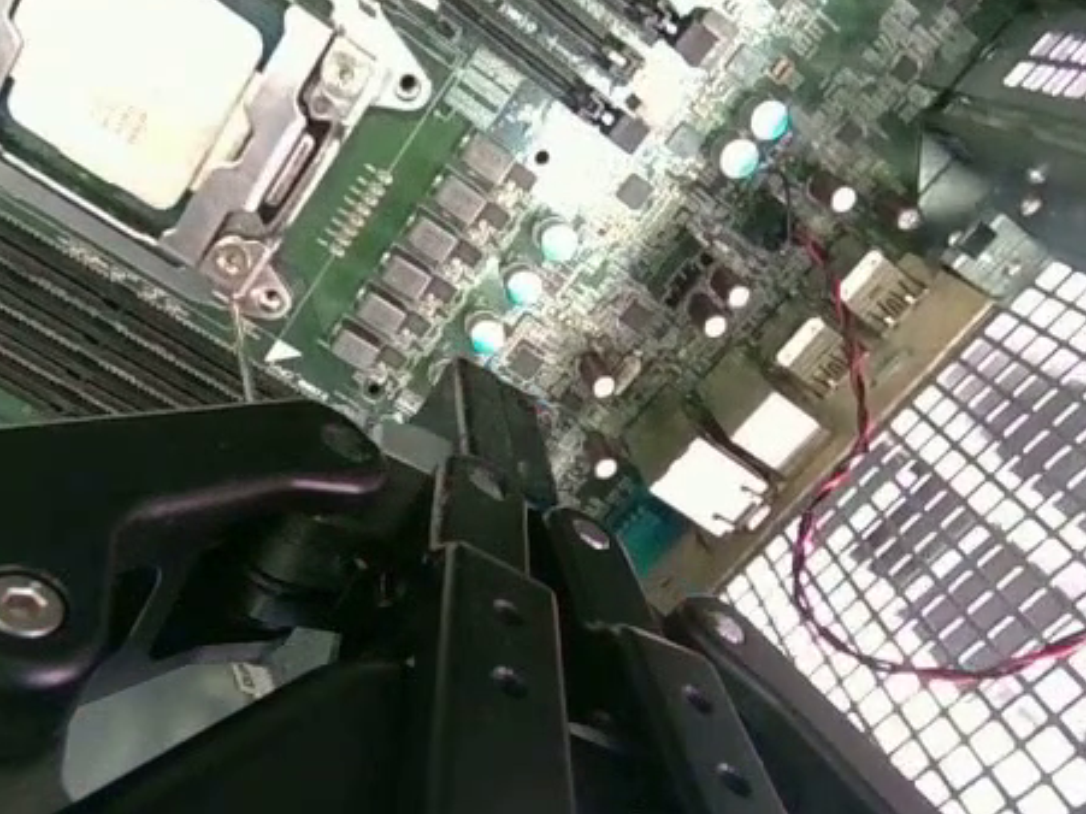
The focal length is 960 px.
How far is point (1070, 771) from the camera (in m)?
0.135
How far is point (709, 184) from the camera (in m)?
0.213
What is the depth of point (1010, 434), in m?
0.172
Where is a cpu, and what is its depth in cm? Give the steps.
Location: (140, 68)
Edges: (24, 5), (223, 127)
Size in pixels = sqrt((223 - 24)^2 + (127 - 5)^2) = 233 px
Real size: about 4.4 cm
Depth = focal length * real size / size in pixels = 960 * 4.4 / 233 = 18.1 cm
